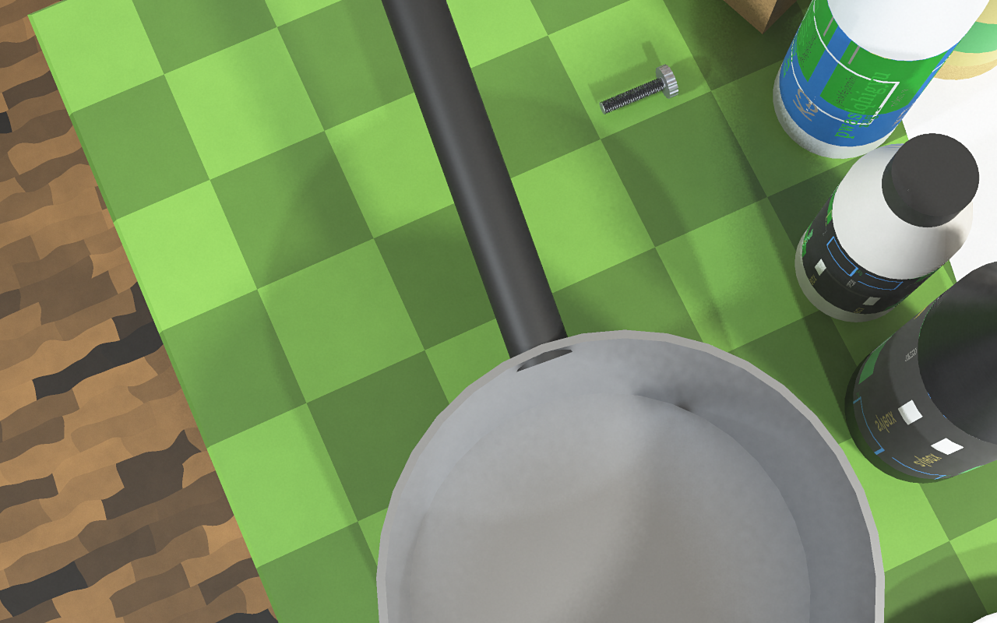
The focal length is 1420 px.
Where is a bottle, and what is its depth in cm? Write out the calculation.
Position in the image: (888, 227)
Opposite edges: (842, 179), (935, 271)
Span in the image = √((935 − 842)² + (271 − 179)²) = 131 px
Physical span ≈ 4.7 cm
Depth = focal length × physical span ÷ span in the image = 1420 × 4.7 ÷ 131 = 50.9 cm
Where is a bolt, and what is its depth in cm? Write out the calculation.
Position in the image: (644, 90)
Opposite edges: (601, 109), (674, 78)
Span in the image = √((674 − 601)² + (109 − 78)²) = 79 px
Physical span ≈ 3.4 cm
Depth = focal length × physical span ÷ span in the image = 1420 × 3.4 ÷ 79 = 61.1 cm
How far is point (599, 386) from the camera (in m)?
0.57
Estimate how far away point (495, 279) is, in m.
0.50
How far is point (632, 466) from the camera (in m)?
0.57
